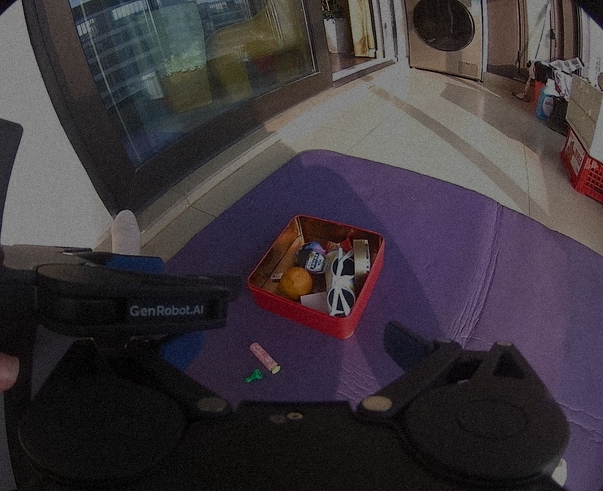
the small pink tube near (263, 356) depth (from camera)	41 cm.
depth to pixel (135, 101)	65 cm.
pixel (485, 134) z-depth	87 cm.
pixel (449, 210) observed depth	58 cm.
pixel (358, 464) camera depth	4 cm.
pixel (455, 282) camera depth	45 cm.
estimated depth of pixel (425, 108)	109 cm.
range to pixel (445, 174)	70 cm.
